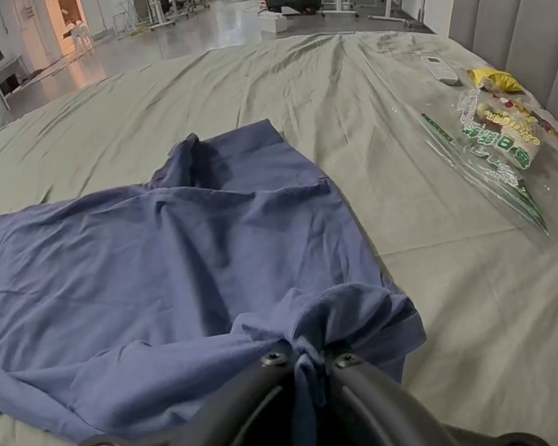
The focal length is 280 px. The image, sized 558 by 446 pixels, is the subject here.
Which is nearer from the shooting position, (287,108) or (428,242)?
(428,242)

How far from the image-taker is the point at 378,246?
0.258 meters

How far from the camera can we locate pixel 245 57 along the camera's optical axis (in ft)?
2.113

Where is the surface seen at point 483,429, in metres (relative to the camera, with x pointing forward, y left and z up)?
(0.139, -0.149, -0.161)

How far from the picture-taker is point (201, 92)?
53.1 cm

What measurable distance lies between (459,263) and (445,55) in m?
0.625

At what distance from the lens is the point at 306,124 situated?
401mm

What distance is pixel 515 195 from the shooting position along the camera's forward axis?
0.254m

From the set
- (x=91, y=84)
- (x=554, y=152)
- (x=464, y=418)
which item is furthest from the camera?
(x=91, y=84)

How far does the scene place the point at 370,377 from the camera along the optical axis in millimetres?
75

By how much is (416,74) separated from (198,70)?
0.510m

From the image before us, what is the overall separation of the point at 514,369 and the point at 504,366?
1.2 cm

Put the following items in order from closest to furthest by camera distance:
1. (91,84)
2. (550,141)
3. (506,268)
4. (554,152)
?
(506,268) → (550,141) → (554,152) → (91,84)

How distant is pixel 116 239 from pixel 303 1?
3.776m

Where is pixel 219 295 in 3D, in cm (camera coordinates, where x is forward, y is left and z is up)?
(24.6, 5.4, -6.4)

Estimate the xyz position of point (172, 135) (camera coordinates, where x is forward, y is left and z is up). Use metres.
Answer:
(0.435, 0.177, 0.141)

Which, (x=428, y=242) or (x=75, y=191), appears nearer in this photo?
(x=428, y=242)

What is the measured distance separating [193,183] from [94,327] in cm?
19.1

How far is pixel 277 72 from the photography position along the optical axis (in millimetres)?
546

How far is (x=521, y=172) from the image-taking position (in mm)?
273

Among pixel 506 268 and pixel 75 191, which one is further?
pixel 75 191

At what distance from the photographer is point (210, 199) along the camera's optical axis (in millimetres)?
296

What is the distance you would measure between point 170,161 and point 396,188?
0.858ft
